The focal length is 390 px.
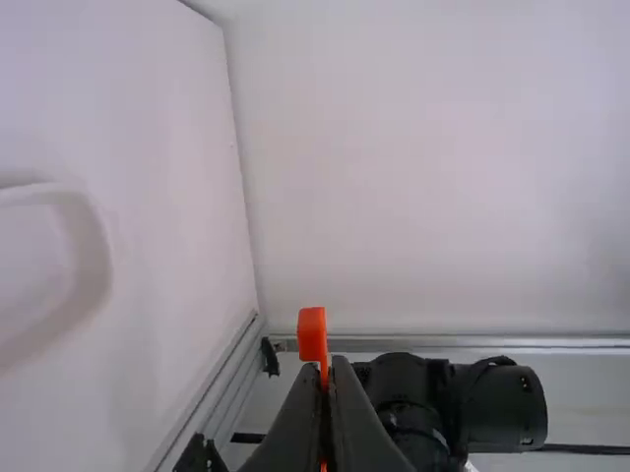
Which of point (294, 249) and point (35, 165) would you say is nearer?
point (35, 165)

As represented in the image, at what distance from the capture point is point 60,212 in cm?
38.7

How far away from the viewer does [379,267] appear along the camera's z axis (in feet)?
3.194

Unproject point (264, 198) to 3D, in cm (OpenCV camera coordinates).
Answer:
(-14.8, -10.4, 96.3)

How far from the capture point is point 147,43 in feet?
1.877

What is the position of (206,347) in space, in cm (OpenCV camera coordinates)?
(-22.2, 20.4, 72.5)

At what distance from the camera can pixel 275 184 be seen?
951 mm

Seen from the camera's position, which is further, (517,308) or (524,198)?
(517,308)

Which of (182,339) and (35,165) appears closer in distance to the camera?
(35,165)

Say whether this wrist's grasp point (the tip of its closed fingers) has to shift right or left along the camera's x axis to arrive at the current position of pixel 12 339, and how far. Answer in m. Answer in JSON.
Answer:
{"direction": "left", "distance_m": 0.280}

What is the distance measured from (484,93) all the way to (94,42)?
0.739 m

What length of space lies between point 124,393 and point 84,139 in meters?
0.320

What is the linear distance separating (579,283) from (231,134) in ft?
2.974

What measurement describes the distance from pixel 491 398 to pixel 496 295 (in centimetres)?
75.6

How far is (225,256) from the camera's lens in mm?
835

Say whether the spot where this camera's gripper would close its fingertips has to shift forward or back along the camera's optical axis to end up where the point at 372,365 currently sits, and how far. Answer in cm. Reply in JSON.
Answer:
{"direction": "forward", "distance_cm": 20.8}

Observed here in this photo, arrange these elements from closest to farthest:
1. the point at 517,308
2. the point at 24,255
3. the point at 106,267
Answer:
1. the point at 24,255
2. the point at 106,267
3. the point at 517,308

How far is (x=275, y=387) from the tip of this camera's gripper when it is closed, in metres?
0.923

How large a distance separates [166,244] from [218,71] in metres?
0.434

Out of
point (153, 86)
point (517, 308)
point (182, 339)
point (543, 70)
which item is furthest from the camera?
point (517, 308)

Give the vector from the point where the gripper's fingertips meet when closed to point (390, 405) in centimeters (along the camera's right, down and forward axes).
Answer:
(4.6, 8.0, 17.0)

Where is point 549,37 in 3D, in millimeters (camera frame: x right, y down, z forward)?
(471, -421, 793)

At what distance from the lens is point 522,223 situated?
2.960 ft

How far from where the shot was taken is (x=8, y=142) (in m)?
0.350

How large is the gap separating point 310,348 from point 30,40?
0.464 m

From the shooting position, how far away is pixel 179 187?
65.1cm

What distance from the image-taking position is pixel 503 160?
87.0 cm
